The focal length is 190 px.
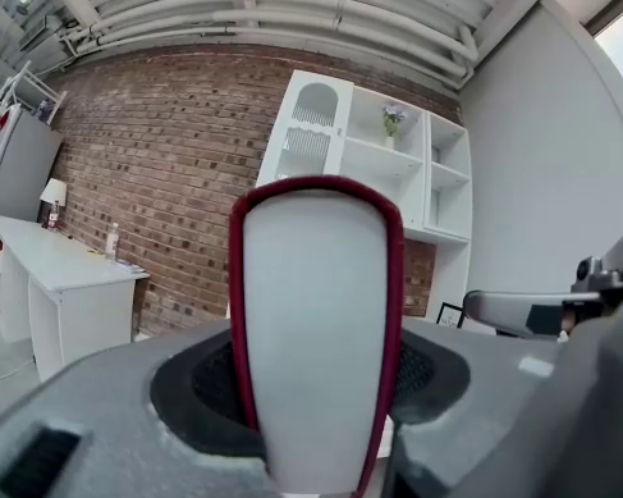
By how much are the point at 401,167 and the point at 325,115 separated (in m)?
0.45

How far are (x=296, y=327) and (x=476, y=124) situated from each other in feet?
6.12

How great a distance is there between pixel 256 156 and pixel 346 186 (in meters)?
1.10

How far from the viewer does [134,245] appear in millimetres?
933

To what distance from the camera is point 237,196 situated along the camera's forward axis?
3.234 ft

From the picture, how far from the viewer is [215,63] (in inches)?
37.30

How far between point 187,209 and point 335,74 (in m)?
1.35

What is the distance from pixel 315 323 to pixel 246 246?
0.125 ft

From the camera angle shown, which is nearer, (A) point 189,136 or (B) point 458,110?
(A) point 189,136

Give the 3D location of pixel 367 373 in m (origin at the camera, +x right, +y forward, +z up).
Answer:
(0.022, 0.070, -0.050)

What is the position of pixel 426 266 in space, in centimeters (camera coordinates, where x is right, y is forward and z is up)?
(69.6, 108.0, -12.4)

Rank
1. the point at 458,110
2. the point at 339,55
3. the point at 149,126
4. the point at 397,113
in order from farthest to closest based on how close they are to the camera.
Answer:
1. the point at 458,110
2. the point at 339,55
3. the point at 149,126
4. the point at 397,113

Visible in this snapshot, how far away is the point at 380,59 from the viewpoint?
1.02 m

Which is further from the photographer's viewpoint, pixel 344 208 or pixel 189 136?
pixel 189 136

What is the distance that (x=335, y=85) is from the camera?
704 mm

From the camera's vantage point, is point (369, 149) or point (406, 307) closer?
point (369, 149)

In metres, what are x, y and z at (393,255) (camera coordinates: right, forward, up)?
(0.031, 0.070, -0.003)

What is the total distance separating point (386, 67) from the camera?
1074mm

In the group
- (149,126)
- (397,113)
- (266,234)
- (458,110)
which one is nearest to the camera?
(266,234)

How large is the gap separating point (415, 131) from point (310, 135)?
0.61 metres

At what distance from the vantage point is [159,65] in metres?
0.89

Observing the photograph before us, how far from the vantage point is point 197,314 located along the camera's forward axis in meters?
0.97

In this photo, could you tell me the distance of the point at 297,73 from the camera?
0.69 metres
